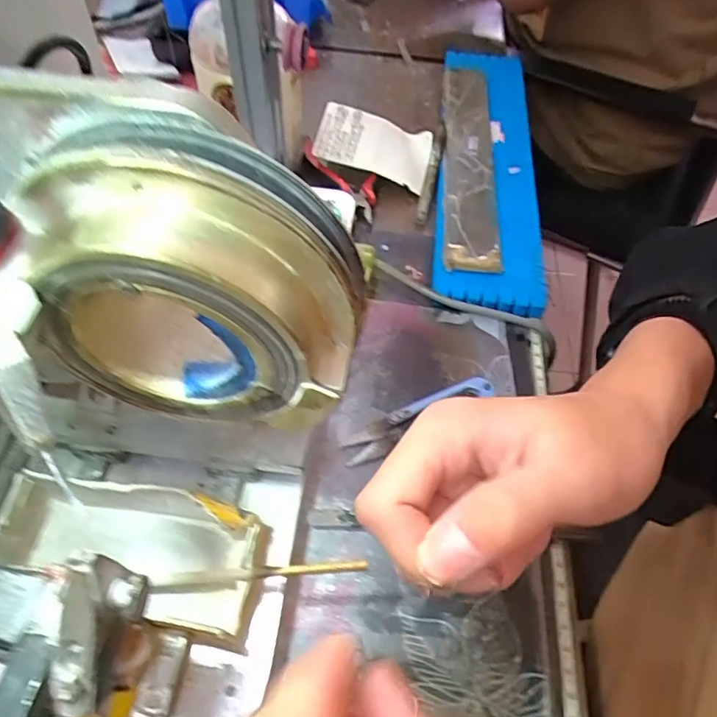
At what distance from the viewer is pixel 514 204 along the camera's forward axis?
0.44 m

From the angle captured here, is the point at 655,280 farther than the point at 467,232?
No

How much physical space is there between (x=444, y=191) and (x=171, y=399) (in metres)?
0.30

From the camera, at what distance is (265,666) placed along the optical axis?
24.5 cm

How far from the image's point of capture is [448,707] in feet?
0.84

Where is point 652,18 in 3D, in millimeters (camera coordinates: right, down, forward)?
(301, -349, 548)

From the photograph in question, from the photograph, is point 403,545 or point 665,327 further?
point 665,327

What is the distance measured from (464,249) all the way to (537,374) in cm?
10.5

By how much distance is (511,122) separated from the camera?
481 mm

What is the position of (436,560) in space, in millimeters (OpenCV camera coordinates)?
(23, 59, 161)

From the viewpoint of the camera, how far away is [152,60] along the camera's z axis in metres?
0.49

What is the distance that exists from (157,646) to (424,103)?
49.6cm

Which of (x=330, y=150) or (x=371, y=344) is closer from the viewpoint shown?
(x=371, y=344)

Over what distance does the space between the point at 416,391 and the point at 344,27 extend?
1.419 feet

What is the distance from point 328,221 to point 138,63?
1.386ft

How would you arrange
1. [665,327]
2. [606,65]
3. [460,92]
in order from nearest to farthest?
1. [665,327]
2. [460,92]
3. [606,65]

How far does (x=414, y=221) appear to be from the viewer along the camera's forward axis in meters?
0.44

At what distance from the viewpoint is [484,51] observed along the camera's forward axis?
22.09 inches

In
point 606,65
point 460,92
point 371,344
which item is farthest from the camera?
point 606,65

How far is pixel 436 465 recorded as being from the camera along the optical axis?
17.8 cm

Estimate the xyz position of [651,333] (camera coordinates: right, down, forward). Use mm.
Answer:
(137, -12, 253)

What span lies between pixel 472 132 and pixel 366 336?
234mm

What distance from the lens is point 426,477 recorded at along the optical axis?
17.6 centimetres
